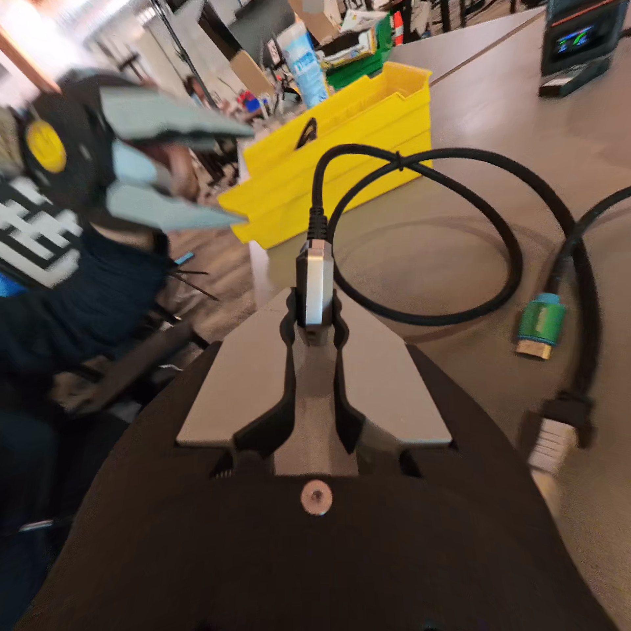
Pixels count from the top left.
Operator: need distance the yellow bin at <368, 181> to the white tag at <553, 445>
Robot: approx 22.4 cm
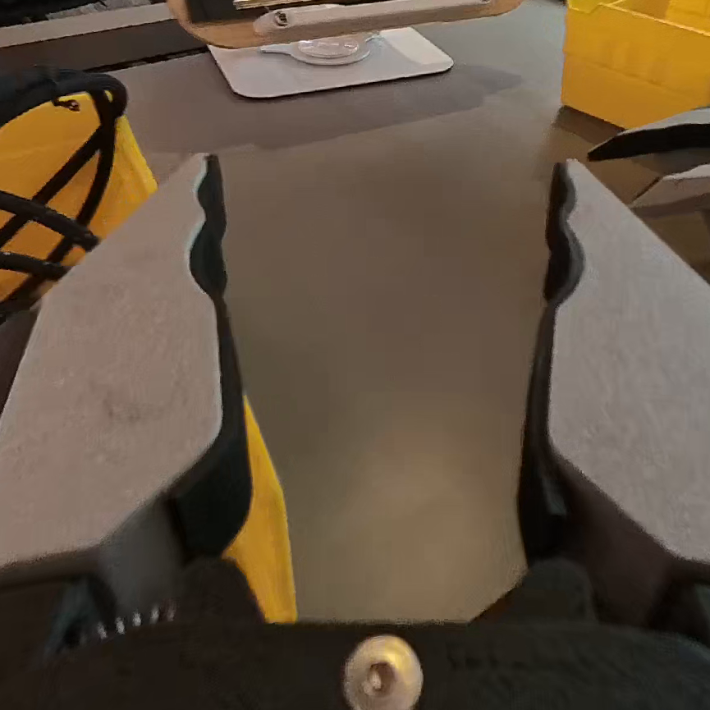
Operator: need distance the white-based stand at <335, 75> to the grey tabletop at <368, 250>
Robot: approx 27.5 cm
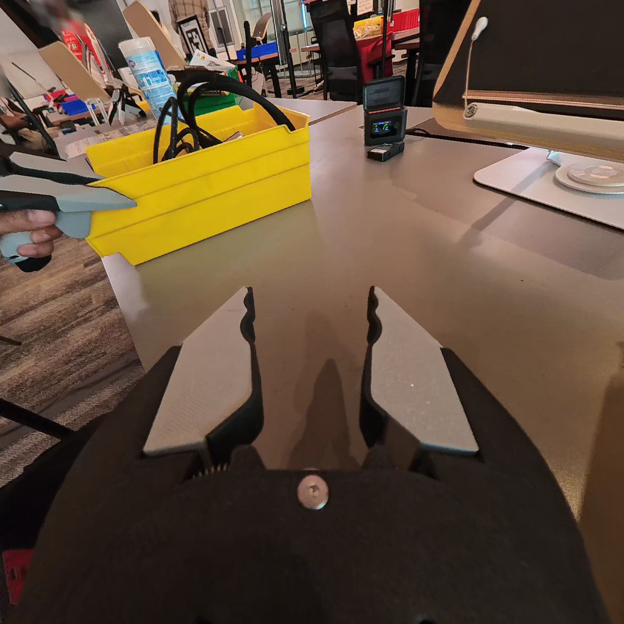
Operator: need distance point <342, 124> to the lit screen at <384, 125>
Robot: approx 21.2 cm
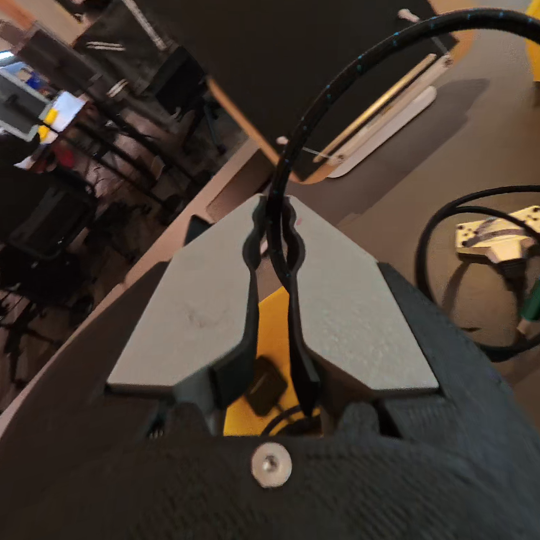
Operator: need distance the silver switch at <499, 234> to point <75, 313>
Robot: approx 260.9 cm
